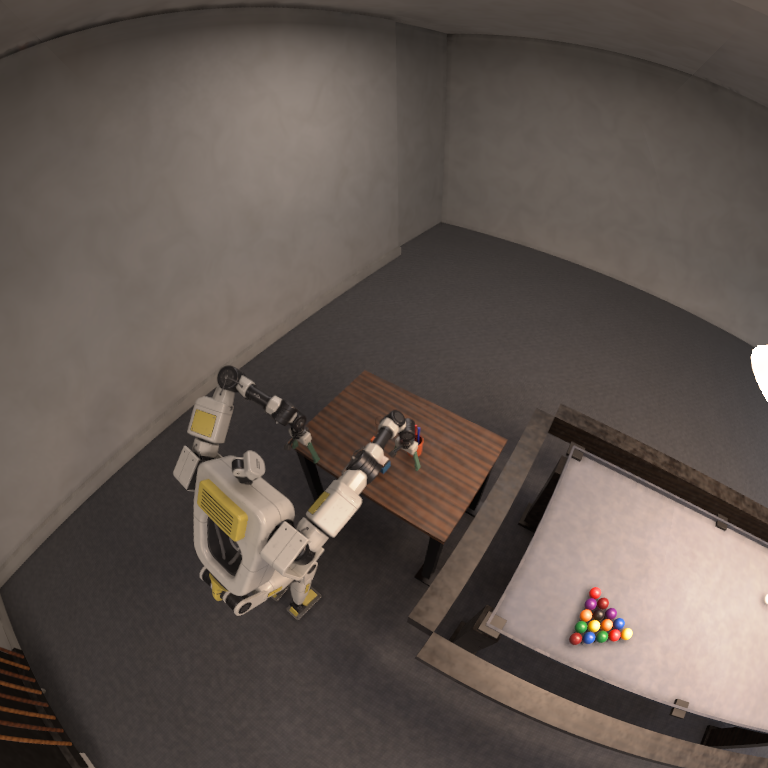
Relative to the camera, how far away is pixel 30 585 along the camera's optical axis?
183.3 cm

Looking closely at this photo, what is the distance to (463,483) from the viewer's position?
178.1cm

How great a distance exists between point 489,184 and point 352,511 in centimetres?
550.8

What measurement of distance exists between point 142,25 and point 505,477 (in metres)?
3.554

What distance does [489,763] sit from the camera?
4.233 ft

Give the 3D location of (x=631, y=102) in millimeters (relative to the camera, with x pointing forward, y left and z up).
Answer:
(3122, -3091, 3515)

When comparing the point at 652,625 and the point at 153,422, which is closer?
the point at 652,625

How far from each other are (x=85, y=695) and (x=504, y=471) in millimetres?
3110

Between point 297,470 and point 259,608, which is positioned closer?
point 259,608

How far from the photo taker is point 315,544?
1194mm

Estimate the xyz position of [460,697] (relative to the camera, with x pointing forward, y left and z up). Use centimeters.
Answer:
(160.9, -43.1, -176.4)

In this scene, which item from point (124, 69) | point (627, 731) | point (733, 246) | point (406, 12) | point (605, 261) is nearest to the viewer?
point (627, 731)

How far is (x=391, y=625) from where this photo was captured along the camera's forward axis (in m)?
1.951

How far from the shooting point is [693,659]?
3.247 ft

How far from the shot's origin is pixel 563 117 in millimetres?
3816

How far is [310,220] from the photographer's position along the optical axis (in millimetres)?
3561

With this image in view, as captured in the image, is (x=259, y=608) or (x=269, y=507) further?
(x=259, y=608)

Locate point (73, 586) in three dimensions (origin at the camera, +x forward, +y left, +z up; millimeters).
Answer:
(1922, 2358, -1538)

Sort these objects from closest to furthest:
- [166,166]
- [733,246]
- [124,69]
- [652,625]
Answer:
[652,625]
[124,69]
[166,166]
[733,246]

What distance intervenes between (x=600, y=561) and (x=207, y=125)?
144.61 inches

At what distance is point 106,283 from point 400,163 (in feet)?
12.784

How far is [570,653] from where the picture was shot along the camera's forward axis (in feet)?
3.793

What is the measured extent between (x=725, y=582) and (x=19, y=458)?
4.536m
